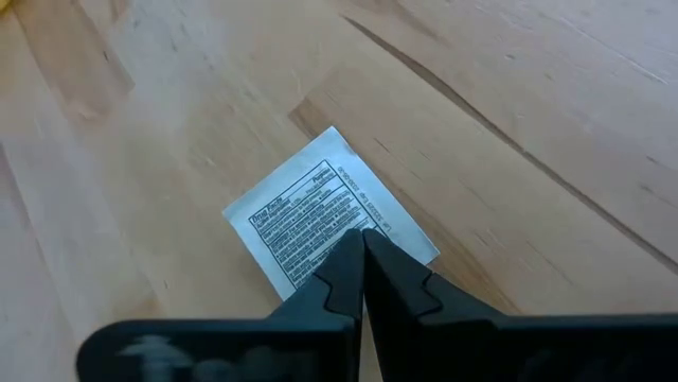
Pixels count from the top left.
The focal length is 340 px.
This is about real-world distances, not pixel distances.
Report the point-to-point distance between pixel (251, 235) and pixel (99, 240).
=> About 0.080 m.
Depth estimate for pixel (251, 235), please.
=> About 0.125 m.
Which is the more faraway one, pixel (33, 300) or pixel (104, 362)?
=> Pixel (33, 300).
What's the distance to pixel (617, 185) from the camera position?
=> About 0.094 m.
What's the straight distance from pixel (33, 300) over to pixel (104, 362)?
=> About 0.173 m.
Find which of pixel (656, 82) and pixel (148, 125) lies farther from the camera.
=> Pixel (148, 125).
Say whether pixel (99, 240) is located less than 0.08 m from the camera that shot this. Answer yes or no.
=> No.
